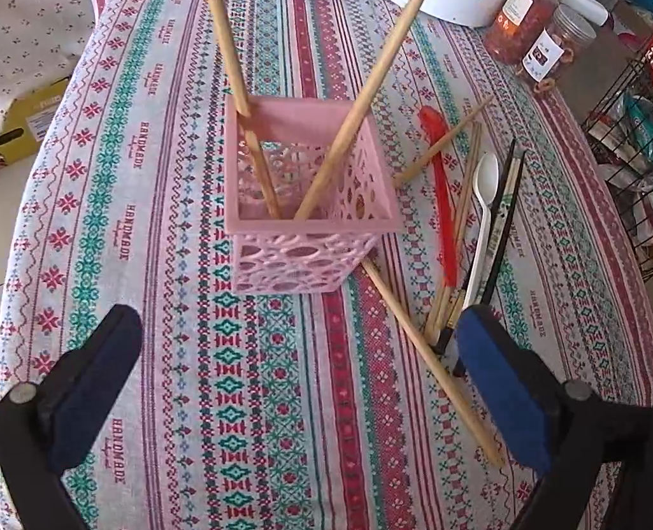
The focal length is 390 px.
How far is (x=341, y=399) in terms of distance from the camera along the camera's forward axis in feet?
0.77

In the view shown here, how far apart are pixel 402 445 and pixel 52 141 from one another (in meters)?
0.33

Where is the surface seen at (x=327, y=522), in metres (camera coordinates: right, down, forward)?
(0.004, 0.157, 0.200)

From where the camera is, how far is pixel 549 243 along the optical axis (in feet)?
1.07

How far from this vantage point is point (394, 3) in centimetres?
41.8

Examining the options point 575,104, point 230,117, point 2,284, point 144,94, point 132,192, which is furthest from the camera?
point 575,104

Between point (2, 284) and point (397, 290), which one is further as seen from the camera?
point (2, 284)

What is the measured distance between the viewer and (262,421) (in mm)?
216

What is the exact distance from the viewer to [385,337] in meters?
0.26

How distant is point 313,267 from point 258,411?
0.09 m

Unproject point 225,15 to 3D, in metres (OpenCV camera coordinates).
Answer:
(-0.039, -0.096, 0.127)

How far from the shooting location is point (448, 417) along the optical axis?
24.4 centimetres

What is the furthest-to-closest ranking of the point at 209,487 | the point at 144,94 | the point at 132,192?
the point at 144,94 > the point at 132,192 > the point at 209,487

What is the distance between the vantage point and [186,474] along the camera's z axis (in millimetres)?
192

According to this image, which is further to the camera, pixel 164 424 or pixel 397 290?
pixel 397 290

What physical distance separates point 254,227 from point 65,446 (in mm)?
108

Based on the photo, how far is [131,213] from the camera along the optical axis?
240mm

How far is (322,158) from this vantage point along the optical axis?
22.0 centimetres

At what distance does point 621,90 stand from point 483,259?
1.739ft

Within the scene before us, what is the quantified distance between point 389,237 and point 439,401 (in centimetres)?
12.3

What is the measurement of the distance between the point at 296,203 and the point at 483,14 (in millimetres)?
379

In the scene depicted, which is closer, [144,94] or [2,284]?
[144,94]

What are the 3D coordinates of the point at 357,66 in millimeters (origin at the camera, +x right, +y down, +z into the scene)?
(33, -192, 348)
